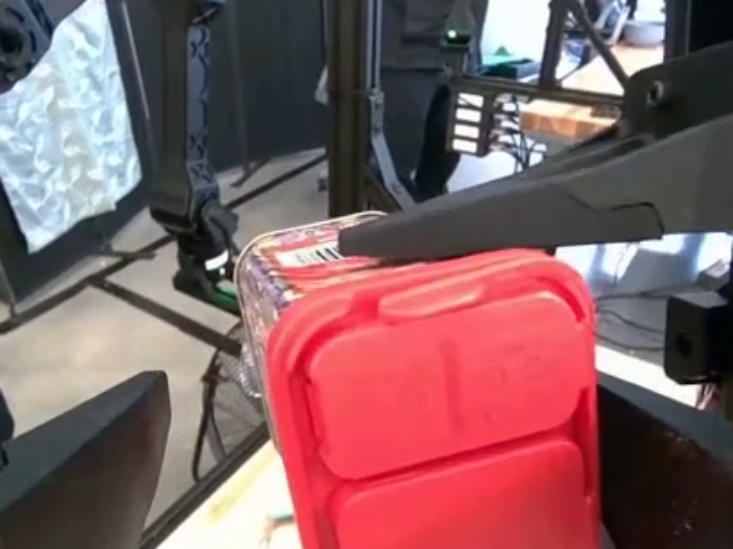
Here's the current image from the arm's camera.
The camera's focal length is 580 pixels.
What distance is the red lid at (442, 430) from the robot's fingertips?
That's about 3.3 cm.
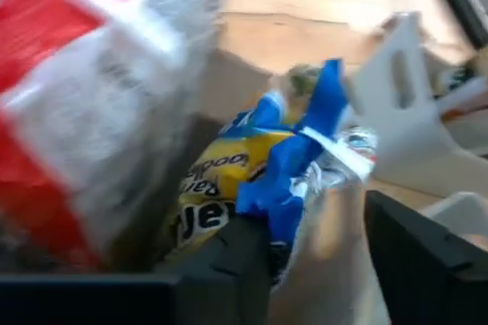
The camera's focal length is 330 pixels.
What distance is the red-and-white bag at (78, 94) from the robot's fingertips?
That's about 7.5 cm.
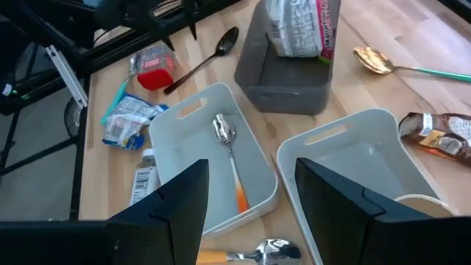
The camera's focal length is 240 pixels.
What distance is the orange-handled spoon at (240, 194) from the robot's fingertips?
That's about 25.4 cm.
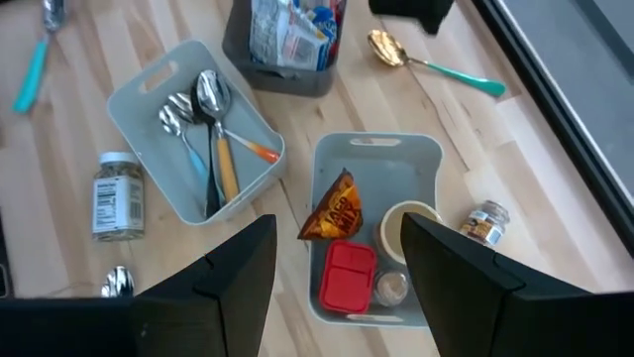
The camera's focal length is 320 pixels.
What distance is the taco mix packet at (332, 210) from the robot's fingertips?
That's about 22.5 cm.
